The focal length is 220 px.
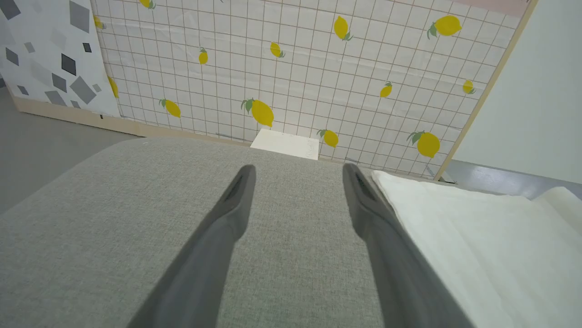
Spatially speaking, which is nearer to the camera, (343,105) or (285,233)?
(285,233)

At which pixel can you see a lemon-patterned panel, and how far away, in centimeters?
[295, 68], 72.2 centimeters

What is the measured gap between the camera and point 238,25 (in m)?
0.677

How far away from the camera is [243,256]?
6.68 inches

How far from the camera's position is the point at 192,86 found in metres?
0.802

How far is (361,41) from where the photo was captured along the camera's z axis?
65.6cm

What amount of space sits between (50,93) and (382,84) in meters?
1.329

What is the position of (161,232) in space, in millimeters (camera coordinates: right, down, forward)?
(-104, 62, 179)

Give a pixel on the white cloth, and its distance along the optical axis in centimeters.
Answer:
(478, 241), 20.8 centimeters

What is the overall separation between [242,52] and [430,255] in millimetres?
727

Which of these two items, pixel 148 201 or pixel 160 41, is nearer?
pixel 148 201

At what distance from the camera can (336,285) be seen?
158 millimetres

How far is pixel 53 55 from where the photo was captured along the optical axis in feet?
2.623

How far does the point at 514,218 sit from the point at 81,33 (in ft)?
3.995

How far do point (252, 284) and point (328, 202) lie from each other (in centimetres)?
11.6

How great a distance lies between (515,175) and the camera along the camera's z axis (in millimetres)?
1011

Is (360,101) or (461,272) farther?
(360,101)

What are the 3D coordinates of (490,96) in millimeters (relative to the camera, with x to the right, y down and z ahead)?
(785, -231, 839)

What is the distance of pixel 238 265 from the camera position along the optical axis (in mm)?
163

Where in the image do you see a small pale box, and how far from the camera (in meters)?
[286, 143], 0.791 meters
